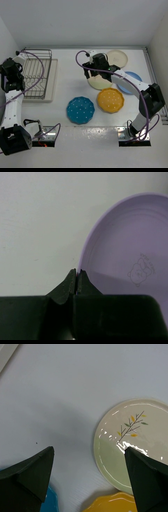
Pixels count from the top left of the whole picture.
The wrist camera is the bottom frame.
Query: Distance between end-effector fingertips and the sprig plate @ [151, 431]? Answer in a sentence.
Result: Measured from the fingertips, the sprig plate @ [151, 431] is 0.206 meters away.
